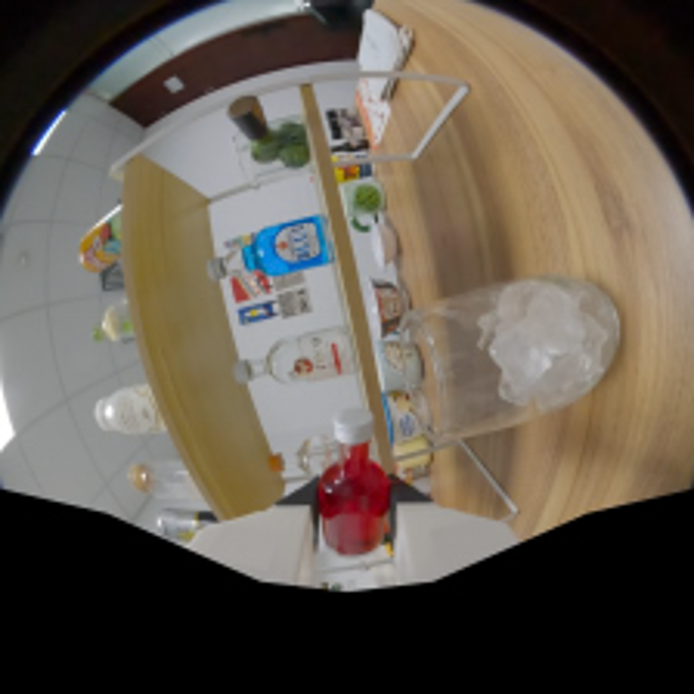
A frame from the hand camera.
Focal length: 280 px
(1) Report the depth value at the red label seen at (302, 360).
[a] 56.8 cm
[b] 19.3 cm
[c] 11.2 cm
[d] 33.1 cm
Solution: b
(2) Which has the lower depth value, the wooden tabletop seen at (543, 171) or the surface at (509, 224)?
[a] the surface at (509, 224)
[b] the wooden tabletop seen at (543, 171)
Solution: b
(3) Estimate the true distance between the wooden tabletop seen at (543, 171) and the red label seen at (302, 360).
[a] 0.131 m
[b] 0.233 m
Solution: b
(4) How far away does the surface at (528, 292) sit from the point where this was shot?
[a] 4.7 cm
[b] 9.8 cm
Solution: b
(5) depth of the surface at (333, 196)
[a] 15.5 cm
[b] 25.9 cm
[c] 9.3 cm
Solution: a
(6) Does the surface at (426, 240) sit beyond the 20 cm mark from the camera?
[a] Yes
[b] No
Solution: a
